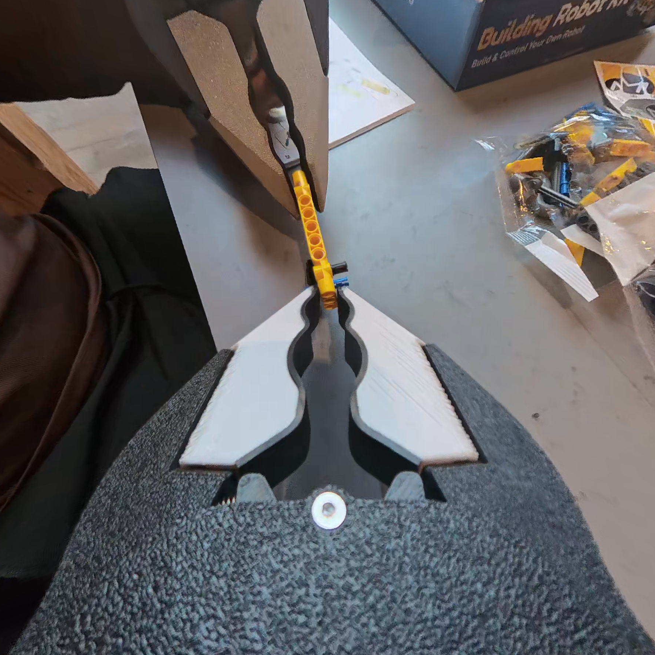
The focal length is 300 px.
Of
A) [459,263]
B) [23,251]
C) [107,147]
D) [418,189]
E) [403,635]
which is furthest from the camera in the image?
[107,147]

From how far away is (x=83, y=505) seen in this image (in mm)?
219

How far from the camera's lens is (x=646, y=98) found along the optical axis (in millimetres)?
235

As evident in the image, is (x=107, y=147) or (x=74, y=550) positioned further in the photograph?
(x=107, y=147)

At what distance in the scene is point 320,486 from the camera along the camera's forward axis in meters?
0.146

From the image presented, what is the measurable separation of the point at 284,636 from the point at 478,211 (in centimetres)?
23.0

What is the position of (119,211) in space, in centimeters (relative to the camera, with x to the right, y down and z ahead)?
(-24.1, -13.8, 34.9)

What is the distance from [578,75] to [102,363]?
48.5 centimetres

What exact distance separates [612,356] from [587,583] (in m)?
0.167

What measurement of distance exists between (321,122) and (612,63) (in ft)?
0.992

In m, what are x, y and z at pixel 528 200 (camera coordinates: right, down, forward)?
(0.135, -0.085, 0.193)

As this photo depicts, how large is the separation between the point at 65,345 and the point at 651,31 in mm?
593

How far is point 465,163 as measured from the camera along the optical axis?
217 millimetres

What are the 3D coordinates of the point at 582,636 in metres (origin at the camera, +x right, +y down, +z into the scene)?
(0.034, 0.040, 0.039)

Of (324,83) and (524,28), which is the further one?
(524,28)

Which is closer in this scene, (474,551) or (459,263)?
(474,551)

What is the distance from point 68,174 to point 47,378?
936 millimetres

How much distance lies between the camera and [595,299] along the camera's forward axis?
17.5 centimetres

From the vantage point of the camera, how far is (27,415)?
0.700 feet

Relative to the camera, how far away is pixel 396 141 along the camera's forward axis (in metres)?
0.228

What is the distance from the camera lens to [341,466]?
0.149 metres

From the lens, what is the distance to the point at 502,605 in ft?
0.138

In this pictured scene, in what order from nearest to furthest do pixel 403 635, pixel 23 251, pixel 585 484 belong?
pixel 403 635
pixel 585 484
pixel 23 251
